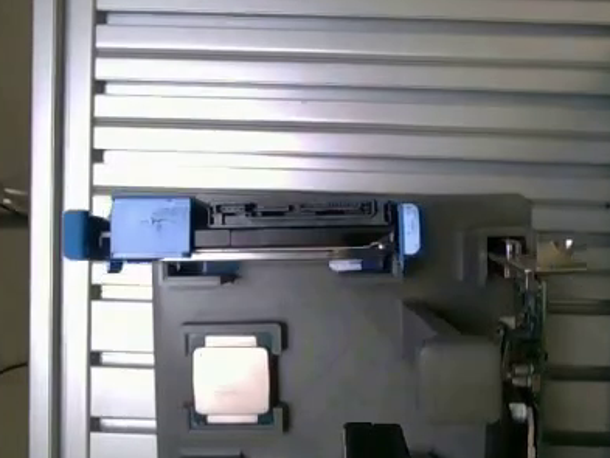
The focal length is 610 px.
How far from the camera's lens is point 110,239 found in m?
0.203

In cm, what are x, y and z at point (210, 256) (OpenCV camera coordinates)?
(-3.1, 0.9, 20.4)

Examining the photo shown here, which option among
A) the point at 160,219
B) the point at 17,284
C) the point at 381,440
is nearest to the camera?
the point at 381,440

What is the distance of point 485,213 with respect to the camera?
1.128ft

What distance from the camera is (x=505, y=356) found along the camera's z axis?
29.1 centimetres

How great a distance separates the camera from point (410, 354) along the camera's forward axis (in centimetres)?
32.0

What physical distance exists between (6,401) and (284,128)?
1.122m

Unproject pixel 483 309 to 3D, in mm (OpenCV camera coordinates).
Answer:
(101, 46, 341)

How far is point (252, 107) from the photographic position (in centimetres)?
36.1

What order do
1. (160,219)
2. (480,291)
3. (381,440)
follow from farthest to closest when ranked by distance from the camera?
(480,291) > (160,219) > (381,440)

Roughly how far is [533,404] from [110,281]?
0.794 ft

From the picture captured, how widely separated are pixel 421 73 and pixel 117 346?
0.787 ft

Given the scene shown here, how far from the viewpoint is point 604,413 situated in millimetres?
348

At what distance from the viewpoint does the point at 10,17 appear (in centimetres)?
125.5

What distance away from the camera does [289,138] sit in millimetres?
360

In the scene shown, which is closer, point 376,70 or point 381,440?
point 381,440

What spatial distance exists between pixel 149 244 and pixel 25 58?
121.7 centimetres

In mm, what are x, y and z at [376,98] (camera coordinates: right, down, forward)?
(42, -75, 360)

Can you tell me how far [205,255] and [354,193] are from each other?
16.8 cm

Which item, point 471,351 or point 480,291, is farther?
point 480,291

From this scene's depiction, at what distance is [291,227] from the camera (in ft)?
0.659

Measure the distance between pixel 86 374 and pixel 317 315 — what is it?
14.3 cm
